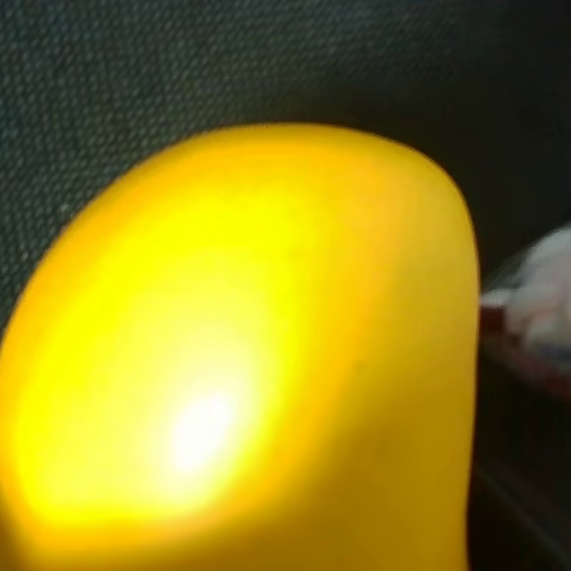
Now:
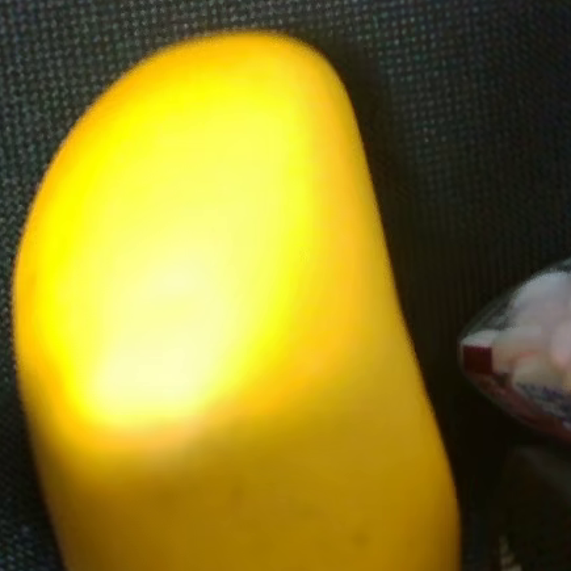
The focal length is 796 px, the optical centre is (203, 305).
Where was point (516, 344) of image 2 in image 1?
[531, 304]
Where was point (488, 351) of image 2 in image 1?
[502, 311]
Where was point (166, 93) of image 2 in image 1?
moved
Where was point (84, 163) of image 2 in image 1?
moved
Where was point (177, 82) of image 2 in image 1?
moved
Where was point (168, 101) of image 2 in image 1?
moved
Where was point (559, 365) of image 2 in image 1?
out of view
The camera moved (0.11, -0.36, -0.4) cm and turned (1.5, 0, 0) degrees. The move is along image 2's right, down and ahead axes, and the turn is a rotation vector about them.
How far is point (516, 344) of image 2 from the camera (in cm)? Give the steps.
In image 1: (531, 304)
Lens distortion: small
With the camera's turn undone = (531, 304) rotated by (-1.5, 0, 0) degrees = (531, 325)
Shift in y = 325 - 344 = -19 px
Pixels from centre = 325 - 305 = 20 px
Depth = (focal length × move down - pixels from centre × move ahead) / shift = (796 × (-0.36) - 20 × (-0.4)) / (-19) = (-286.56 - (-8)) / (-19) = -278.56 / (-19) = 14.7 cm
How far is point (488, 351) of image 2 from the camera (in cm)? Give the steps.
In image 1: (502, 311)
Lens distortion: small
With the camera's turn undone = (502, 311) rotated by (-1.5, 0, 0) degrees = (502, 332)
Shift in y = 332 - 351 = -19 px
Pixels from centre = 332 - 305 = 27 px
Depth = (focal length × move down - pixels from centre × move ahead) / shift = (796 × (-0.36) - 27 × (-0.4)) / (-19) = (-286.56 - (-10.8)) / (-19) = -275.76 / (-19) = 14.5 cm
